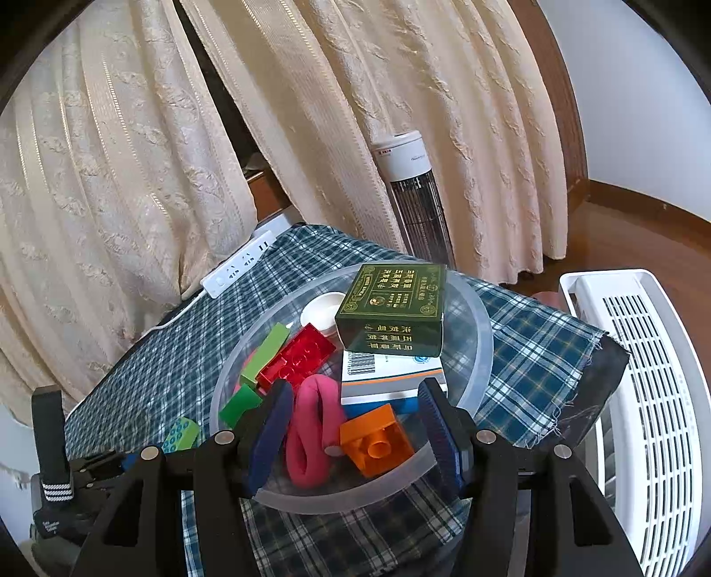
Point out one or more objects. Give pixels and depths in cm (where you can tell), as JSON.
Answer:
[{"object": "bowl", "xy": [482, 337], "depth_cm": 15.0}, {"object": "orange brick", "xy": [377, 439], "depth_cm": 13.2}, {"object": "white slatted basket", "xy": [648, 399]}, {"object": "white tower heater", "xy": [416, 195], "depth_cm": 59.2}]

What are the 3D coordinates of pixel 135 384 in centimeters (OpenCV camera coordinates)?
(-42.1, 13.6, 37.9)

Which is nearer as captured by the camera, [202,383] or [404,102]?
[202,383]

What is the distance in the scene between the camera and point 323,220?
25.14 inches

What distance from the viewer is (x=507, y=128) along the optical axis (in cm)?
73.8

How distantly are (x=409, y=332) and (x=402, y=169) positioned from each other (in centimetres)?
50.3

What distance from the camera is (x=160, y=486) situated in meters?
0.05

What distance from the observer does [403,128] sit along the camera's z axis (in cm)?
65.9

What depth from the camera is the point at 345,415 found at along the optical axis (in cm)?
15.8

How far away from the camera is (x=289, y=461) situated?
15.2 centimetres

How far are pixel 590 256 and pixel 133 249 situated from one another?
1890 mm

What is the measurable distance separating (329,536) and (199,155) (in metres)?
0.56

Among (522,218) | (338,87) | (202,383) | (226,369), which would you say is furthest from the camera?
(522,218)

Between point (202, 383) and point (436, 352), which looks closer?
point (436, 352)

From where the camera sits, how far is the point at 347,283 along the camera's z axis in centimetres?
28.3

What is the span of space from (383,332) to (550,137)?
4.133 feet

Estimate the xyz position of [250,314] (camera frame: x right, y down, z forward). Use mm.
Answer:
(-151, 2, 367)

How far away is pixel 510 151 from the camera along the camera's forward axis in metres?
0.80
